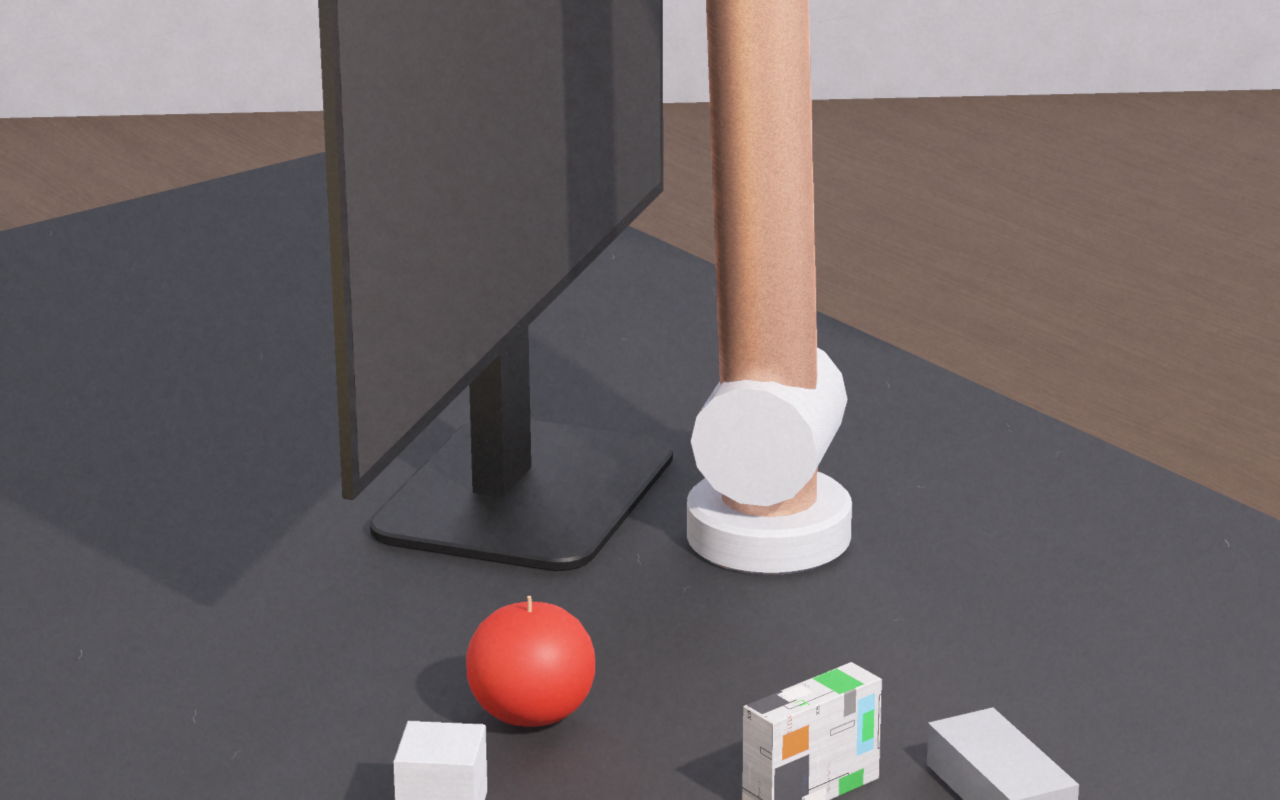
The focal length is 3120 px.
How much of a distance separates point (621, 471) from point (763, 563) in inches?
7.22

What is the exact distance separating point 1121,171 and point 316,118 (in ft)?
4.234

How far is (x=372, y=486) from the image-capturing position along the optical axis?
2320 mm

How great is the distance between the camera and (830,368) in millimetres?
2211

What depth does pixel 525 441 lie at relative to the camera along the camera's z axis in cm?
230.6

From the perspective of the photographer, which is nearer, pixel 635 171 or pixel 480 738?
pixel 480 738

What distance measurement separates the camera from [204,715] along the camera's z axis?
2.008 metres

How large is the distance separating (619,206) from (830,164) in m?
2.445

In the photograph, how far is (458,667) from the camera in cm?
206.4

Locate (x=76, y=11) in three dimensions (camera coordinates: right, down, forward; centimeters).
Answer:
(-90.0, -62.1, 498.7)

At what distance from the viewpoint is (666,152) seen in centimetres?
487.9

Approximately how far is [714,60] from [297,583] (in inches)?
18.41

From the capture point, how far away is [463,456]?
2344mm

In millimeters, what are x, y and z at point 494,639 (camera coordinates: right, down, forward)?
(-91, 150, 1960)

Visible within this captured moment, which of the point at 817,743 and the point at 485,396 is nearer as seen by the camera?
the point at 817,743

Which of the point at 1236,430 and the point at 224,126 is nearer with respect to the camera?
the point at 1236,430

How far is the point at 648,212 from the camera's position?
15.205 feet
